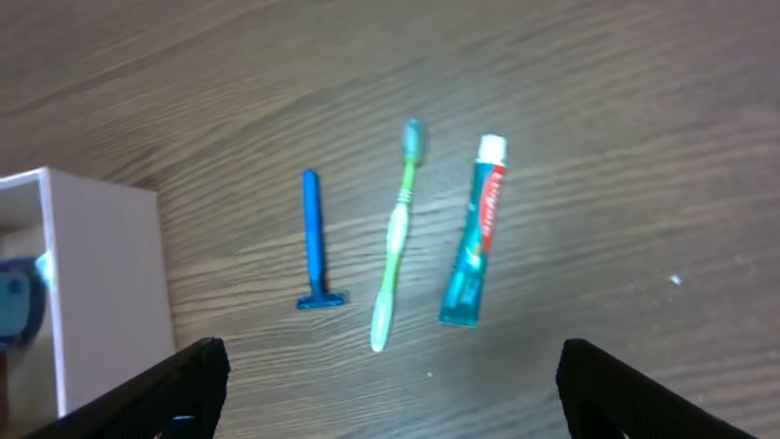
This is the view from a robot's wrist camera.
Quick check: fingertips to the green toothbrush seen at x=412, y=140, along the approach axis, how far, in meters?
Around 0.242 meters
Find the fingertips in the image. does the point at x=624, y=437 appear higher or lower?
Lower
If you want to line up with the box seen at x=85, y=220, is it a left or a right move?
Left
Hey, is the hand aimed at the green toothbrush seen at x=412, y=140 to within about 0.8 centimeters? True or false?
False
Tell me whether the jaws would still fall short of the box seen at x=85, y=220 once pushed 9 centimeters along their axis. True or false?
True
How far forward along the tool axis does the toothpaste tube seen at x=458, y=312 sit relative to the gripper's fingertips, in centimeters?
Around 17.0 centimeters
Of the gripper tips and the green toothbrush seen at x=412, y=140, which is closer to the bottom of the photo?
The gripper tips
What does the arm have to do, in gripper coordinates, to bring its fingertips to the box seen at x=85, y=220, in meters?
0.224 meters left, 0.051 meters down, 0.190 meters forward
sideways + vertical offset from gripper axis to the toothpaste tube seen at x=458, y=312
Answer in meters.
0.053 meters right, 0.117 meters down
